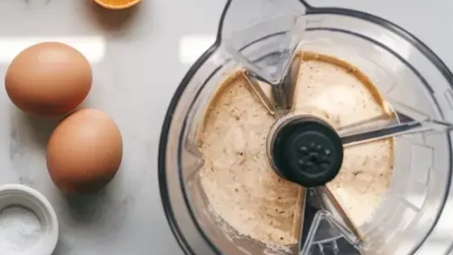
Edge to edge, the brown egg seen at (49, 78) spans 48 mm.
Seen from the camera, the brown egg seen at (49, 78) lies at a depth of 853 mm.
